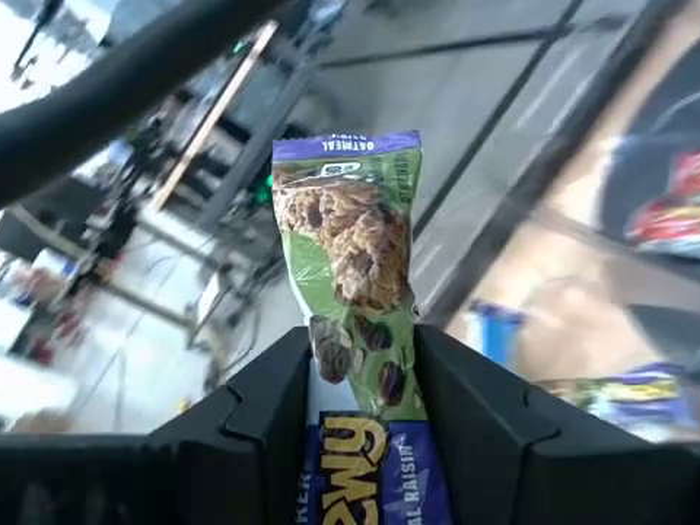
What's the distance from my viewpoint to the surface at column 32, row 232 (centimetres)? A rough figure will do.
273 cm.
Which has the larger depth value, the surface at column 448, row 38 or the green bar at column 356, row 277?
The surface at column 448, row 38.
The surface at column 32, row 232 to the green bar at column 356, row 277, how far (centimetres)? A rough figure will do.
326 cm.
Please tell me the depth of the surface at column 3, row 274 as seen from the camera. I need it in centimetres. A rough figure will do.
355 cm.
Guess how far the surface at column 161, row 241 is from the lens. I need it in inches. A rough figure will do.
129 in.
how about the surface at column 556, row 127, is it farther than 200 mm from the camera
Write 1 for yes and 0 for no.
1
